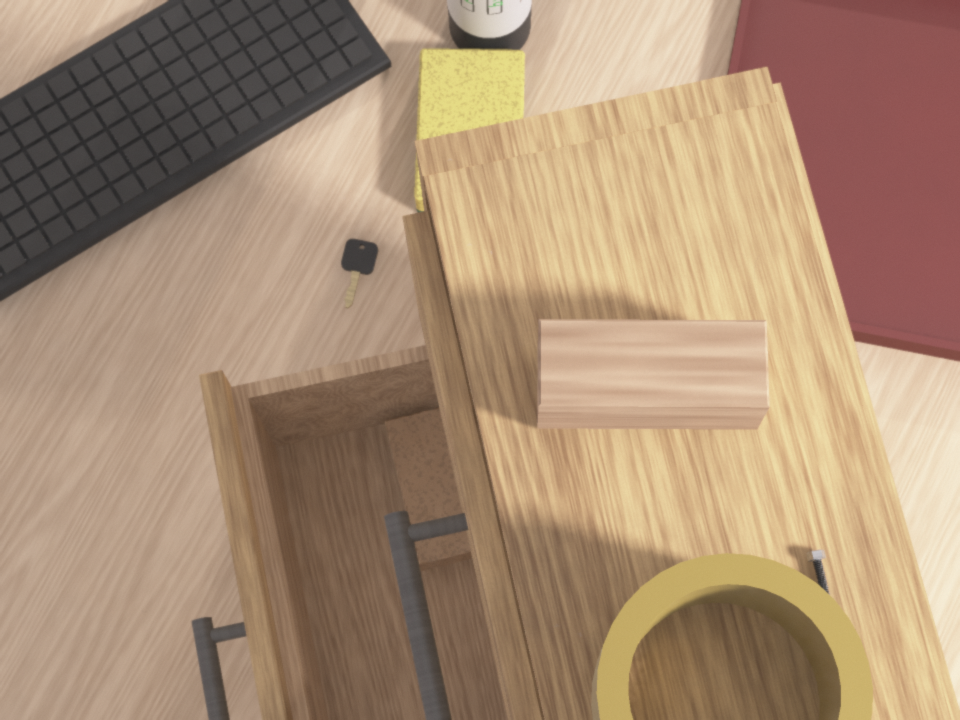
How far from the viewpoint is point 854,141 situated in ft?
4.28

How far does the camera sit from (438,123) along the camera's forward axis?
1284 mm

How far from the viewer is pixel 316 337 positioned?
50.24 inches

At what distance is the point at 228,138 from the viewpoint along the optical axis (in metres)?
1.30

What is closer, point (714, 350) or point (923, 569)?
point (714, 350)

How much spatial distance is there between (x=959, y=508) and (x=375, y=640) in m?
0.44

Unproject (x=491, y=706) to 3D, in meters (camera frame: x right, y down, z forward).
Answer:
(0.006, 0.194, 1.024)

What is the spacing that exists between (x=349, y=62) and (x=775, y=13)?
312mm

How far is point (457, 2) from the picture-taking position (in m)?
1.26

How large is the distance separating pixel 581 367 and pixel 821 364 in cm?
10.6

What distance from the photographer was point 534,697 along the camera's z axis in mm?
721

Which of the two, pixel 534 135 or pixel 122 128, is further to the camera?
pixel 122 128

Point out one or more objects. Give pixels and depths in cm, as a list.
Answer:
- key (358,263): 128.6 cm

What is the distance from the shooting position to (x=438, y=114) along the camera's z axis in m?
1.28

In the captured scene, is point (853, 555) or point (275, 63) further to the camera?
point (275, 63)

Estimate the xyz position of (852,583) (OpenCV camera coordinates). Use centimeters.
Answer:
(14.5, 8.7, 71.2)

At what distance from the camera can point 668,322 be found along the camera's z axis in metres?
0.70

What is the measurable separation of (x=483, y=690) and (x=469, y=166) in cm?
37.5
